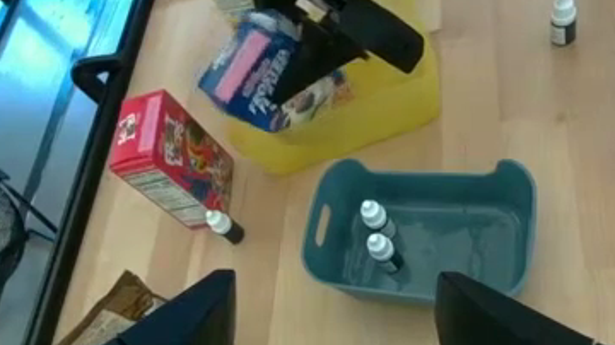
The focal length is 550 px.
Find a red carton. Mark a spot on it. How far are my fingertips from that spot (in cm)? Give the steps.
Where the fingertips would meet: pixel (334, 295), depth ≈ 11.0 cm
Red carton: pixel (169, 159), depth ≈ 45.2 cm
Forward = object depth - fingertip depth = 45.2 - 11.0 = 34.2 cm
Right of the fingertips ≈ -10.3 cm
Down from the fingertips ≈ -5.1 cm
Distance = √(forward² + right² + down²) = √(34.2² + (-10.3)² + (-5.1)²) = 36.1 cm
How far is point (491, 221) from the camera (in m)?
0.414
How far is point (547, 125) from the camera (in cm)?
43.3
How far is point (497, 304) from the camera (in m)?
0.088
